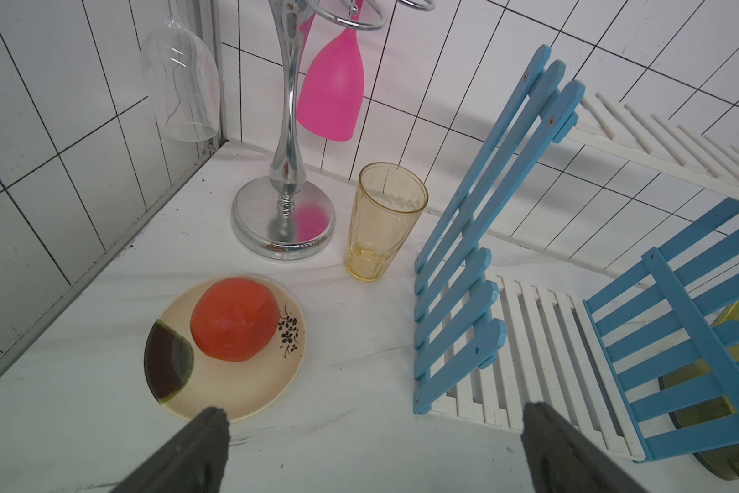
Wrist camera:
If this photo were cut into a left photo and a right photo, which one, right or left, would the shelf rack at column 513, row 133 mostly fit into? right
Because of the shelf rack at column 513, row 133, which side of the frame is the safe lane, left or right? left
